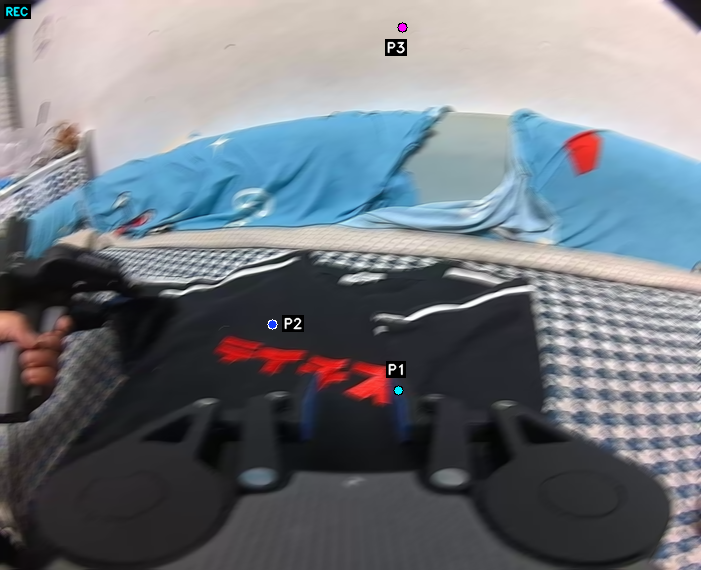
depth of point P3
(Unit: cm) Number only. 35.1
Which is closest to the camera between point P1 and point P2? point P1
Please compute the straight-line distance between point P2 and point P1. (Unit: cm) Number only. 22.2
